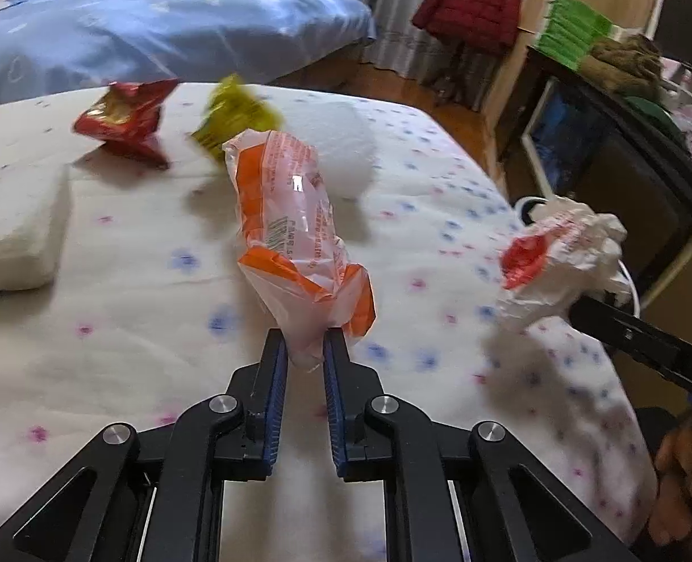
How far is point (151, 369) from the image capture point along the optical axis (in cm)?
12.7

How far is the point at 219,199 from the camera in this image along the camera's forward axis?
20.3cm

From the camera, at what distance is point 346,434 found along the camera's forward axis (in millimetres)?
74

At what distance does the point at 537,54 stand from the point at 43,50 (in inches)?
63.34

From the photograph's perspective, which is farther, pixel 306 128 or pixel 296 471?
pixel 306 128

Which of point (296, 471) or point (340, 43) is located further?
point (340, 43)

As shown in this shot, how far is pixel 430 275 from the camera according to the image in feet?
0.693

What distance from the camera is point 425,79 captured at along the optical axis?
224.3 cm

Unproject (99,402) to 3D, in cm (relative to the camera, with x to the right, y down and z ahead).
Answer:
(-9.7, 5.2, 11.0)

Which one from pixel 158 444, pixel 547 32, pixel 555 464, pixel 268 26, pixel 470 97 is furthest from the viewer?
pixel 470 97

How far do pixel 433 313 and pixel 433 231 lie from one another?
0.233 feet

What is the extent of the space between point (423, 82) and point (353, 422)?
8.872 feet

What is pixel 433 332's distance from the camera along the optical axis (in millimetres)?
184

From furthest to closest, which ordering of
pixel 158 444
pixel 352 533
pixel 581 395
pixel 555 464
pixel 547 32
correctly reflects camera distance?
pixel 547 32 → pixel 581 395 → pixel 555 464 → pixel 352 533 → pixel 158 444

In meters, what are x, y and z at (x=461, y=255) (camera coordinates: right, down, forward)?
(0.080, -0.016, 0.232)

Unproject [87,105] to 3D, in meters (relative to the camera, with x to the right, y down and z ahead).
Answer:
(-0.242, -0.164, 0.235)

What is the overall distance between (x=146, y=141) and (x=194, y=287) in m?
0.123

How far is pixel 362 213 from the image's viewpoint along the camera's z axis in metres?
0.232

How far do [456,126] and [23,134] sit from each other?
2.038 m

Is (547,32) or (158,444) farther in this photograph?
(547,32)

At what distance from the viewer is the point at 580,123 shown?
720 mm

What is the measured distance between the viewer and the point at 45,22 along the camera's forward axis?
0.869 ft

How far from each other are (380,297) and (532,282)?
0.081m
